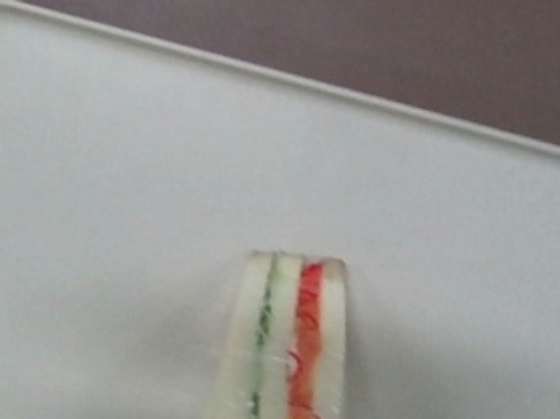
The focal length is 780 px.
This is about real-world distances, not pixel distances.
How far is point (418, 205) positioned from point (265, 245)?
77mm

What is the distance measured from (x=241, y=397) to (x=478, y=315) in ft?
0.43

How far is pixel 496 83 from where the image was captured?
15.01 inches

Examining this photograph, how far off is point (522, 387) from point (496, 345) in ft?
0.09

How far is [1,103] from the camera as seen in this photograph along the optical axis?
1.221 ft

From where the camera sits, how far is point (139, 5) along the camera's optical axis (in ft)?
1.22

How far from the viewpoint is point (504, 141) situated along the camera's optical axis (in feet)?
1.26

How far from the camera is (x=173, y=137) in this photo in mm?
377

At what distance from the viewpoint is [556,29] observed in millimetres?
380

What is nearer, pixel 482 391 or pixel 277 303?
pixel 277 303

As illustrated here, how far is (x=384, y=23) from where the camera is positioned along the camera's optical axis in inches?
14.85

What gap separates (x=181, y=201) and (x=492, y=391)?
0.18 metres

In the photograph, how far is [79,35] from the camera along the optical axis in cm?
37.1

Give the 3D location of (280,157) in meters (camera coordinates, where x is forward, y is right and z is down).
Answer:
(0.379, 0.000, -0.025)

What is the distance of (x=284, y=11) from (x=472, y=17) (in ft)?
0.30

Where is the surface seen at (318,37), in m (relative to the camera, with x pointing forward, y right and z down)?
(0.377, 0.018, -0.083)

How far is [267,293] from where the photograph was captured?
36.8cm

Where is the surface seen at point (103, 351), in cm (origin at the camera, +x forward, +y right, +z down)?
(38.5, -8.8, 7.1)

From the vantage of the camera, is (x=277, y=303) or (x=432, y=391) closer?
(x=277, y=303)

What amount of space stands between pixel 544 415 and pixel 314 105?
19.5 cm
